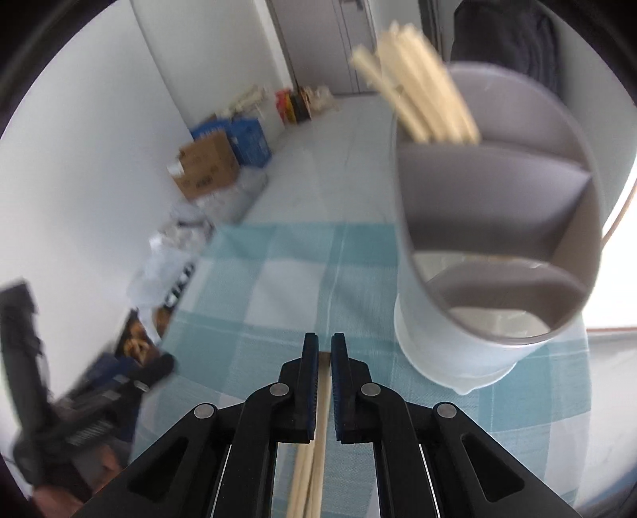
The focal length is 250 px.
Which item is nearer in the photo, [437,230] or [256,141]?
[437,230]

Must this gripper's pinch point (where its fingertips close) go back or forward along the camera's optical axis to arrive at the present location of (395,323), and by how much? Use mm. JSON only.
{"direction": "forward", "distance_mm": 62}

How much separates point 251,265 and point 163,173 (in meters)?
1.01

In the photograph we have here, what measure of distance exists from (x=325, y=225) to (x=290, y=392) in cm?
22.9

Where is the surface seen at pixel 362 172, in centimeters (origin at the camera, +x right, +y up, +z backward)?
(16.6, 47.1, -103.5)

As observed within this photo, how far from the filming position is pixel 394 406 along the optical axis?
6.6cm

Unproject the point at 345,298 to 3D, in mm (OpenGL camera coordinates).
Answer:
(18, -19, -222)

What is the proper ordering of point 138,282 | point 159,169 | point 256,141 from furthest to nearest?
point 256,141 > point 159,169 > point 138,282

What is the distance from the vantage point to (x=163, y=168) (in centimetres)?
87.2

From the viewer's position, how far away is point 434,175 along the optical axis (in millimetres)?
104

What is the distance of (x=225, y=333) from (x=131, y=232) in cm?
92.1

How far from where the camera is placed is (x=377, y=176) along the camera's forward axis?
999mm

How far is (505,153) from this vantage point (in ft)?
0.27

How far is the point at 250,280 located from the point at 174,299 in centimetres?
65.7

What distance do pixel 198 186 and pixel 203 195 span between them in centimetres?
5.5

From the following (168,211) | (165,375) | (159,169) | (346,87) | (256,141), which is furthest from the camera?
(346,87)

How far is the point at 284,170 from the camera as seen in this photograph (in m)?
1.19

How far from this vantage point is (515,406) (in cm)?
13.0

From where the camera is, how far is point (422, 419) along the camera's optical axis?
64 millimetres

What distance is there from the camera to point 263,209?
40.34 inches

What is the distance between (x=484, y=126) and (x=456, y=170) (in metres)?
0.05

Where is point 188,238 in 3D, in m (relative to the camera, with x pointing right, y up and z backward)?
(-0.581, 0.161, -0.914)

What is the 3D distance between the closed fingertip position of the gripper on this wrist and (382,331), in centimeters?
8.2

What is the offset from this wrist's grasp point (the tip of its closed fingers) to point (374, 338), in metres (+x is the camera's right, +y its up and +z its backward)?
(0.038, -0.014, -0.066)

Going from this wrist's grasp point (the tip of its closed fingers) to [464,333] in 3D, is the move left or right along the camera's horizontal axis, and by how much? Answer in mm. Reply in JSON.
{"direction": "right", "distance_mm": 53}

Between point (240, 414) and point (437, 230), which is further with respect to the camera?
point (437, 230)

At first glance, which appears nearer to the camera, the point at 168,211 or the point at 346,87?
the point at 168,211
